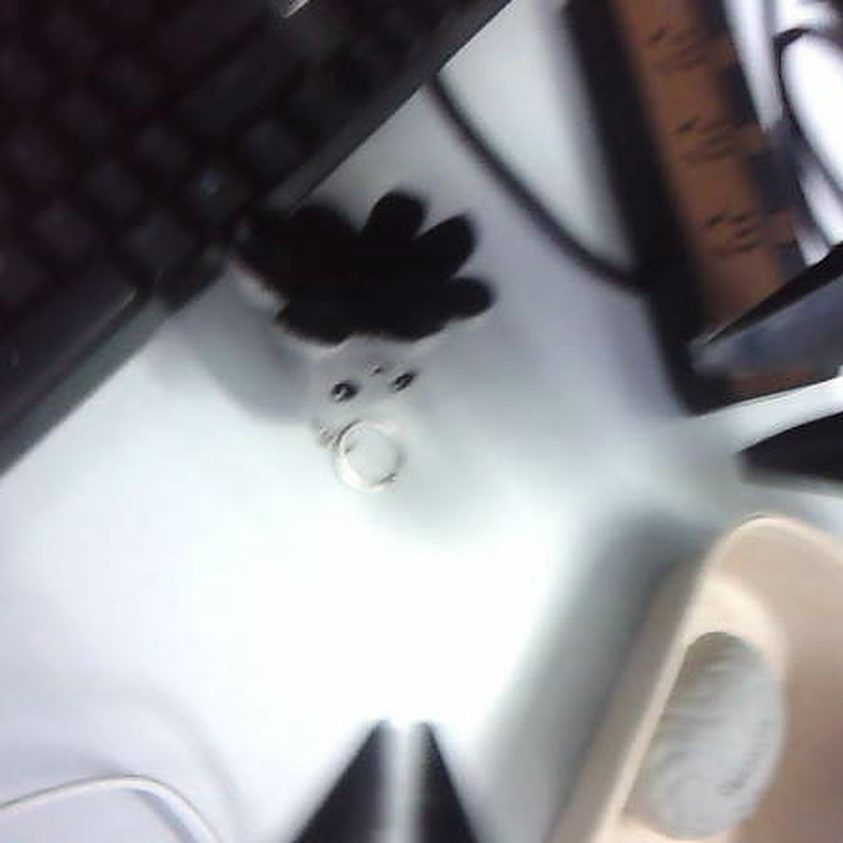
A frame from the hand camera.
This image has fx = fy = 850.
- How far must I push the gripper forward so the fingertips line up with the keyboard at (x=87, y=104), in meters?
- approximately 0.186 meters
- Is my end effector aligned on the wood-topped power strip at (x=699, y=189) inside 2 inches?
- no
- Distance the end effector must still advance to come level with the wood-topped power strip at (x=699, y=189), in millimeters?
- approximately 288 millimeters
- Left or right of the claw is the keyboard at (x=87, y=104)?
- left
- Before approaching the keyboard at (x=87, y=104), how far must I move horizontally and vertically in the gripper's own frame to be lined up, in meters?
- left 0.105 meters, then up 0.033 meters
